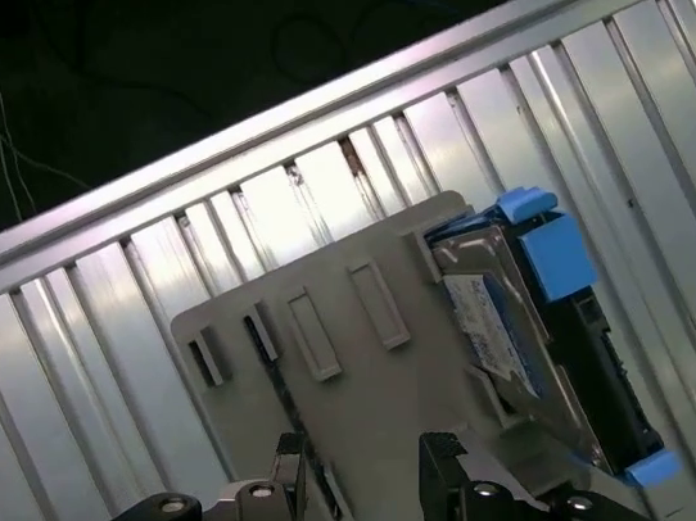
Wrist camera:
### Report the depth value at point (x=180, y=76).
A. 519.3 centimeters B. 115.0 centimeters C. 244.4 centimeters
B

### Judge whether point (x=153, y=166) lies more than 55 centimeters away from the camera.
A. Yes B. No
B

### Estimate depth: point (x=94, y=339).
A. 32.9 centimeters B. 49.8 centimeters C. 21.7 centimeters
A

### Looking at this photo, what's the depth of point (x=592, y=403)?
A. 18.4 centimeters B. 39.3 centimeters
A

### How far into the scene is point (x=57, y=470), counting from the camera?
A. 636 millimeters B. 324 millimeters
B

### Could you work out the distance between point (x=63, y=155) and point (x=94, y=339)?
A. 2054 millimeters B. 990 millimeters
B

